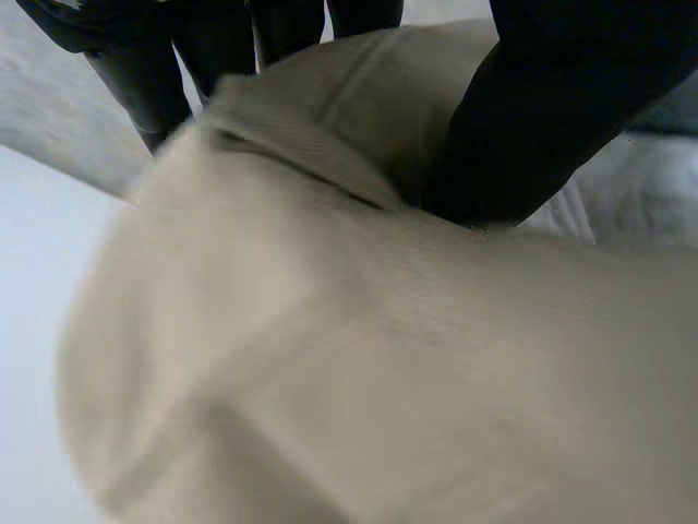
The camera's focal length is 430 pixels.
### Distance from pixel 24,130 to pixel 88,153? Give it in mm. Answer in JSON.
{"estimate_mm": 87}

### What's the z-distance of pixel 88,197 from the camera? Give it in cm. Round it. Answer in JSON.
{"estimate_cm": 52}

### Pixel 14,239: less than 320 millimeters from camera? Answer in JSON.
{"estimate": false}

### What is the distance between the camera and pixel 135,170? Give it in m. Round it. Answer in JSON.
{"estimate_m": 0.53}

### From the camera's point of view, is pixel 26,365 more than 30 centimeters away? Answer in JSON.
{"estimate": true}

